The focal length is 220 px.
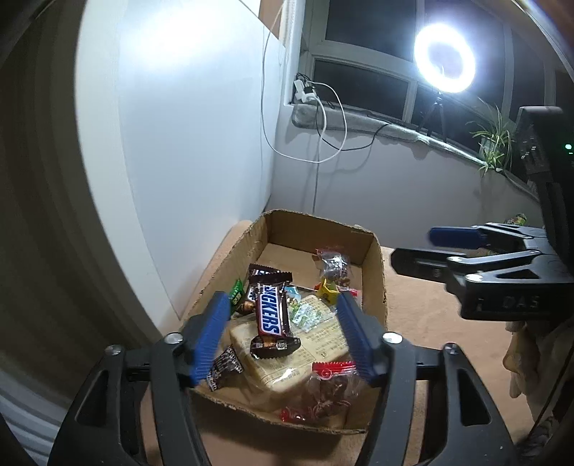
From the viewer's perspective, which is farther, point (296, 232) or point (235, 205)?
point (235, 205)

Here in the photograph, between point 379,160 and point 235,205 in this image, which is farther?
point 379,160

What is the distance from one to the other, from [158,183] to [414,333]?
0.34m

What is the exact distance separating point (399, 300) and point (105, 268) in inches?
13.71

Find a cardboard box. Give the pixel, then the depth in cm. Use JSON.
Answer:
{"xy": [375, 272], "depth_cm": 25.7}

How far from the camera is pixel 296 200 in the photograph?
31.77 inches

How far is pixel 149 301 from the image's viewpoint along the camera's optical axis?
0.551 ft

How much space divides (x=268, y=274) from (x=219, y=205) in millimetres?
172

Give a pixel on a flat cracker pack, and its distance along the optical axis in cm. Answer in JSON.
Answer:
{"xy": [316, 340], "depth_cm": 18.5}

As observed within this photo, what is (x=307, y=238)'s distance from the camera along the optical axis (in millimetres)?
331

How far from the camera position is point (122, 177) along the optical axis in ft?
0.38

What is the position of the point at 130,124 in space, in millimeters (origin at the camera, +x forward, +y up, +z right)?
(113, 81, -109)

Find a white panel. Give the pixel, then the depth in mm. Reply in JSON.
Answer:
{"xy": [187, 143], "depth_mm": 200}

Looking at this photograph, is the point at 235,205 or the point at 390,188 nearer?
the point at 235,205

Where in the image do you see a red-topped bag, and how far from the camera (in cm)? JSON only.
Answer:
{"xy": [330, 386], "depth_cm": 13.3}

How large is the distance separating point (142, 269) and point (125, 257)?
0.03 meters

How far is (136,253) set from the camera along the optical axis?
146 mm

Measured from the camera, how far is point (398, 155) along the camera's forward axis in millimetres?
636

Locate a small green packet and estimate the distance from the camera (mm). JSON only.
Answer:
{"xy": [236, 290], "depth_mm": 244}

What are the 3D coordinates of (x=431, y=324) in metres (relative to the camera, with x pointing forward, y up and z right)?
(0.244, -0.122, 0.209)

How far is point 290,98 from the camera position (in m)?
0.70

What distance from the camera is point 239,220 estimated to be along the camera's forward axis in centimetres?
46.0
